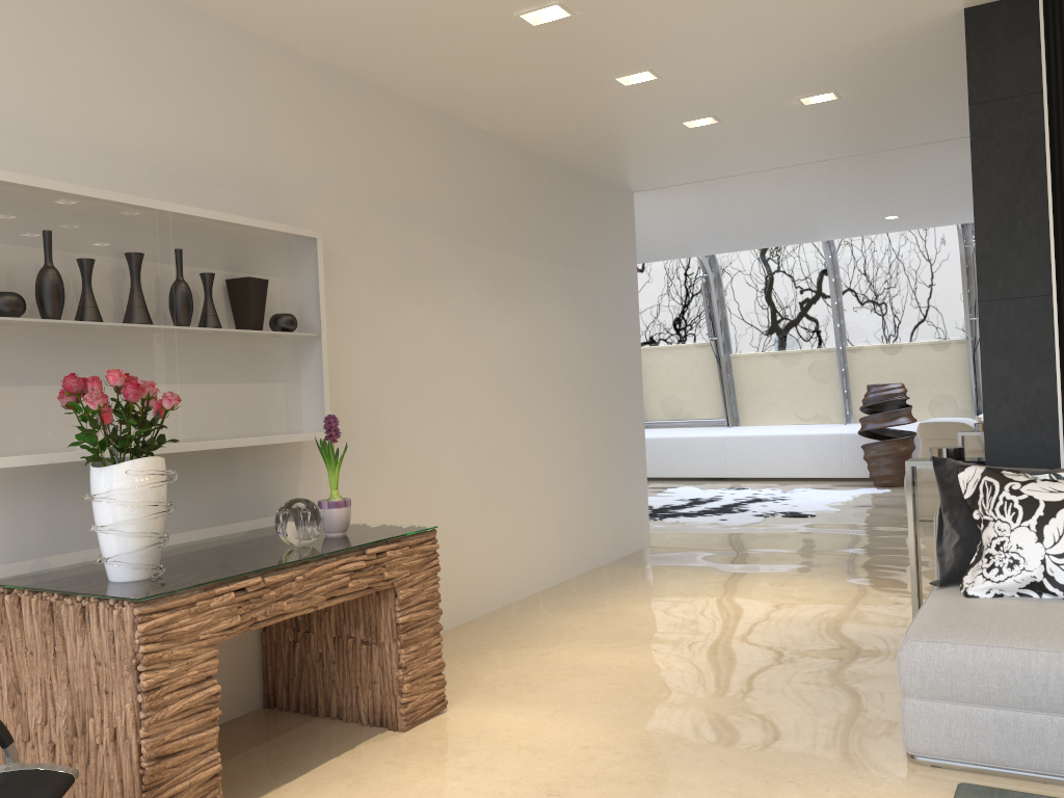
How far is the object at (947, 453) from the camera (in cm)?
437.8
